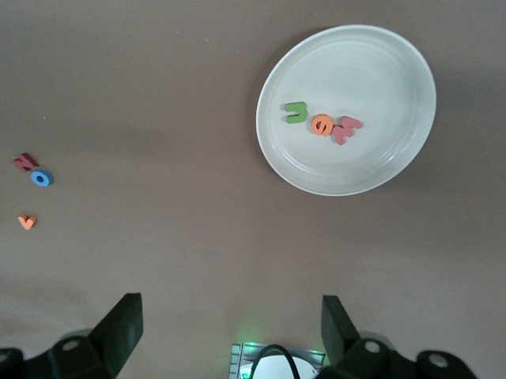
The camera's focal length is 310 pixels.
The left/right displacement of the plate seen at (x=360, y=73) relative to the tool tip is 12.9 centimetres to the right.
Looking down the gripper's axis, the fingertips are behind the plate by 19.1 centimetres.
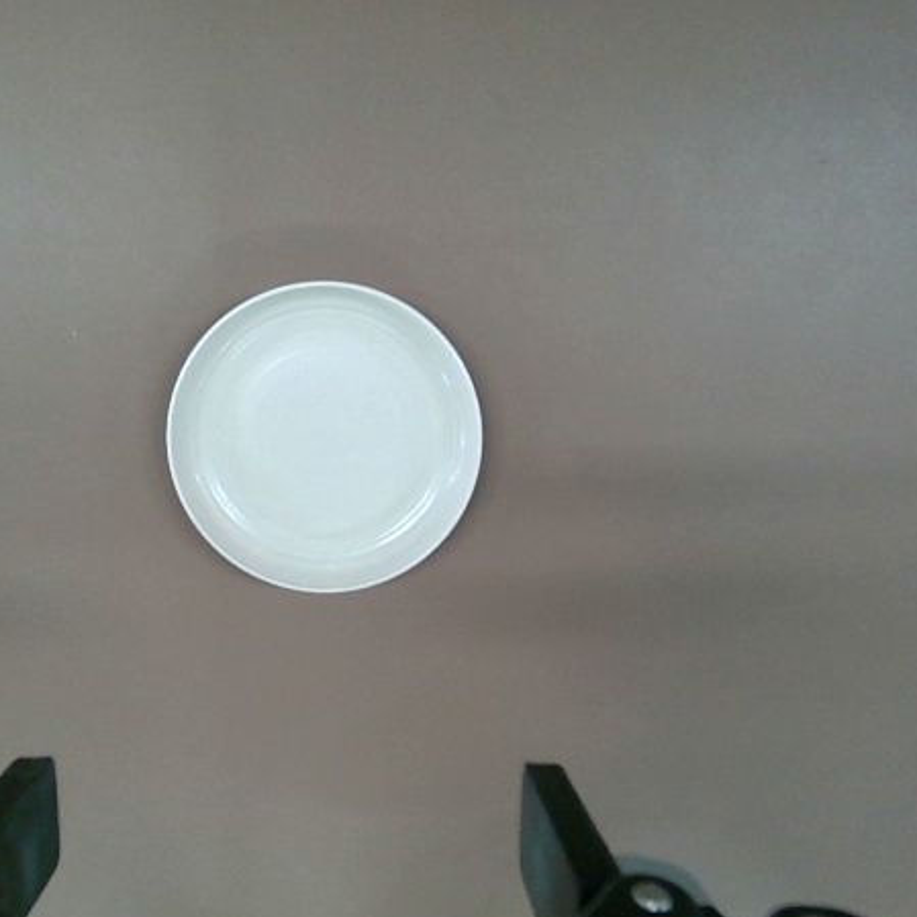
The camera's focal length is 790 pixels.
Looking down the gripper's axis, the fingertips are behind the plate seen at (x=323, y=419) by 36.1 centimetres.
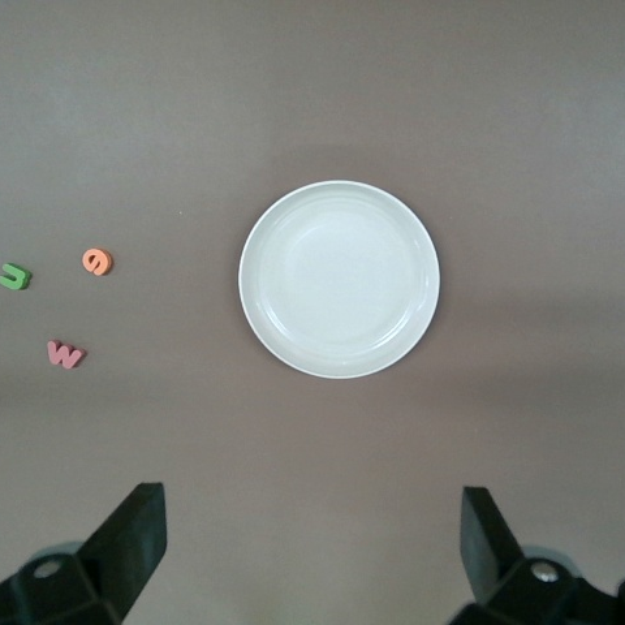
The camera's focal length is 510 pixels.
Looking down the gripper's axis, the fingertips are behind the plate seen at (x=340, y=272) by 36.2 centimetres.
